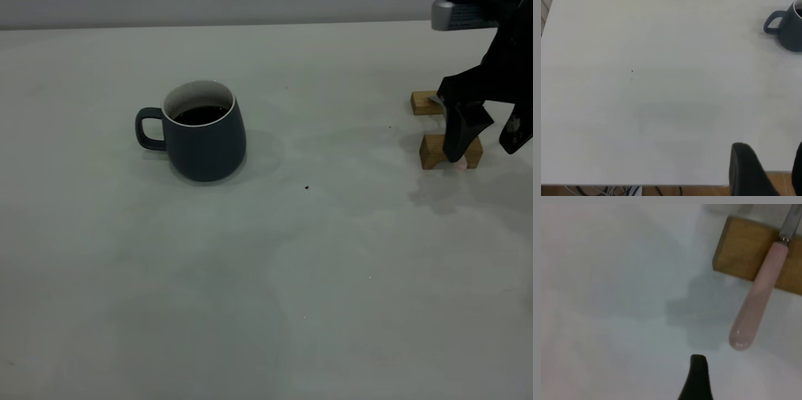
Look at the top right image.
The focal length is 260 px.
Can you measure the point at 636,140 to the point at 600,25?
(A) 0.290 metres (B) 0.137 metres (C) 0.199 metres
A
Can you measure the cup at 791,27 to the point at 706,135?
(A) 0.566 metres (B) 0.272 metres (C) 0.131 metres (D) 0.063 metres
B
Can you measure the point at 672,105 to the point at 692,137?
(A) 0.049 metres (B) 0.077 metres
B
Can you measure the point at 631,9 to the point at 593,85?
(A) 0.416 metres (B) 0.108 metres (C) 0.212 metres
C
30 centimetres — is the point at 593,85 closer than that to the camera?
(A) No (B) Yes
A
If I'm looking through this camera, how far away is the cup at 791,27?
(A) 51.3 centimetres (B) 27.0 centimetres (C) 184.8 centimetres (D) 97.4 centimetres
A
